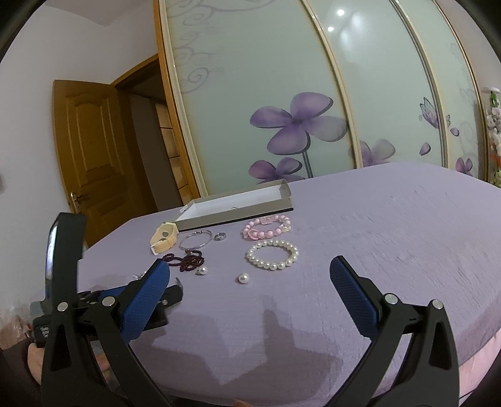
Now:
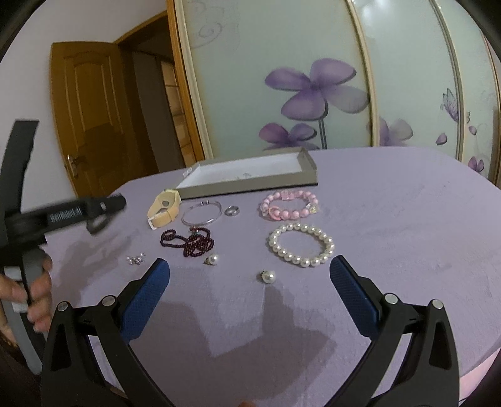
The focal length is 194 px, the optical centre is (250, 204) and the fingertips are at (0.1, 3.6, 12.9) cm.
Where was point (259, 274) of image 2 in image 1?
[236, 277]
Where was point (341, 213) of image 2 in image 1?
[312, 228]
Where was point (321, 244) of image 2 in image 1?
[288, 252]
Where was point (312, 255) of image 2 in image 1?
[279, 260]
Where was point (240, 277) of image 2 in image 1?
[222, 281]
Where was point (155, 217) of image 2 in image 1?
[157, 244]
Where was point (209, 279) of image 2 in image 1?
[199, 284]
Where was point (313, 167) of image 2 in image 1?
[289, 195]
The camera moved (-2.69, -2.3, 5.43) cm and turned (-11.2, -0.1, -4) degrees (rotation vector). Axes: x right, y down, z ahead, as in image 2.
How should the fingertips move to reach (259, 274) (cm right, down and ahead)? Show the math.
Same point in image 1: (236, 277)
Lens distortion: small
With the camera's turn undone = (236, 277) rotated by (11.2, 0.1, 4) degrees = (234, 235)
Shift in y = 235 - 274 = -39 px
Pixels from centre = 235 - 204 = 31 px
Depth = (focal length * move down - pixels from centre * move ahead) / shift = (194 * (-2.3) - 31 * 5.43) / (-39) = (-446.2 - 168.33) / (-39) = -614.53 / (-39) = 15.8 cm
Right of the camera ≈ 0.8 cm
Down from the camera ≈ 6.0 cm
Offset = (right, down, depth) - fingertips = (0.8, 6.0, 15.8) - (0.1, 3.6, 12.9) = (0.7, 2.4, 2.9) cm
Would the fingertips close on that exact spot? no
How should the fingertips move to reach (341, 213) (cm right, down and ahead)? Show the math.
Same point in image 1: (312, 228)
Lens distortion: too large to triangulate
Depth by eye ≈ 22.5 cm
Right of the camera ≈ 11.6 cm
Down from the camera ≈ 1.2 cm
Offset = (right, down, depth) - fingertips = (11.6, 1.2, 22.5) - (0.1, 3.6, 12.9) = (11.5, -2.4, 9.6) cm
Would the fingertips close on that exact spot? no
